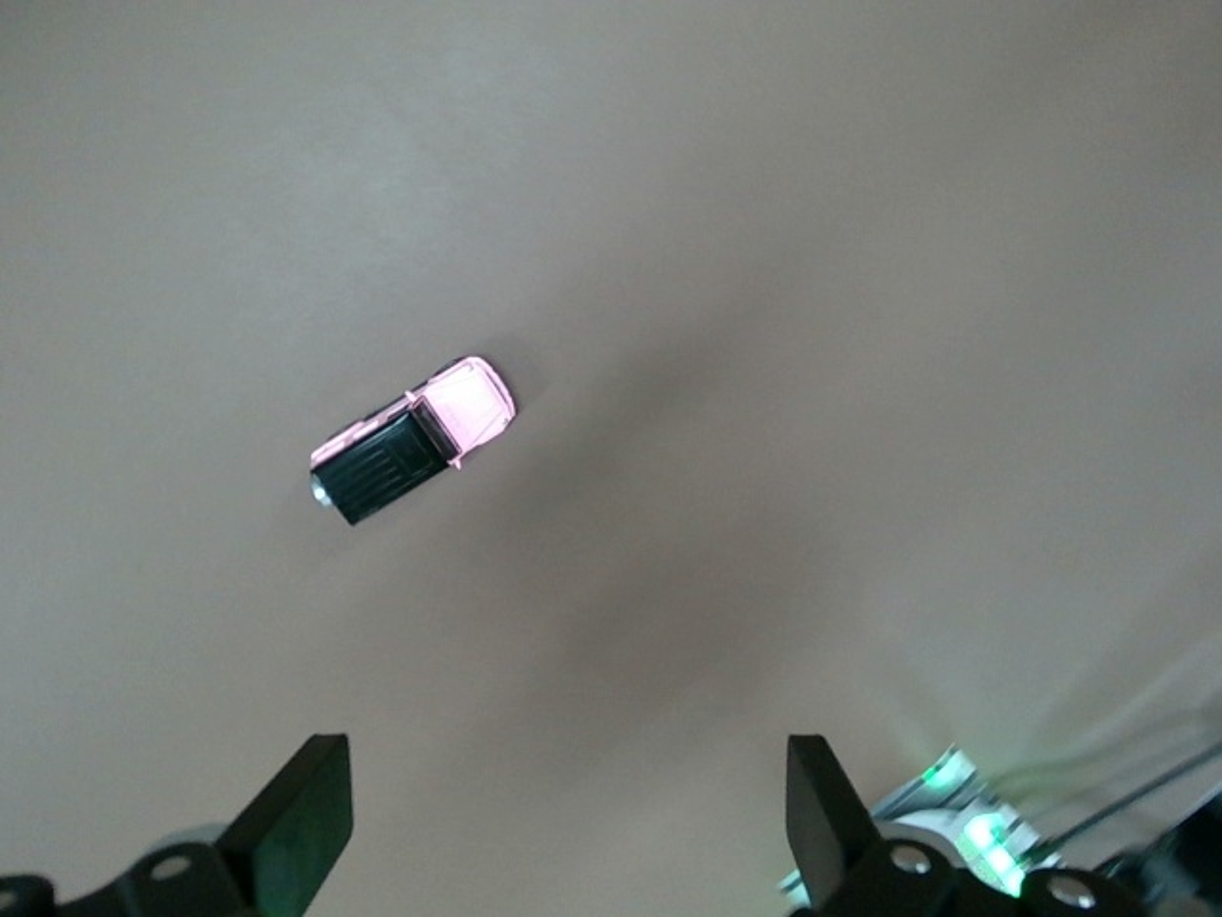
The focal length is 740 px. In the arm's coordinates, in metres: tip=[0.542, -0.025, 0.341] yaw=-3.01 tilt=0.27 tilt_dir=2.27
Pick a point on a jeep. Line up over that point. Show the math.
Jeep: pixel (411, 444)
Where the gripper would land: (523, 402)
Error right in the picture ≈ -0.069 m
Error up in the picture ≈ -0.011 m
Picture right, in the arm's axes = (cos(yaw), sin(yaw)) = (cos(-3.01), sin(-3.01)) = (-0.991, -0.131)
Picture up, in the arm's axes = (-sin(yaw), cos(yaw)) = (0.131, -0.991)
Move = error right * picture right + error up * picture up = -0.069 * (-0.991, -0.131) + (-0.011) * (0.131, -0.991) = (0.067, 0.020) m
New position = tip + move = (0.542, -0.025) + (0.067, 0.020) = (0.609, -0.005) m
Length of the move = sqrt(0.067^2 + 0.020^2) = 0.070 m
Lined up before moving (within 0.02 m)? 0.070 >= 0.02, so no
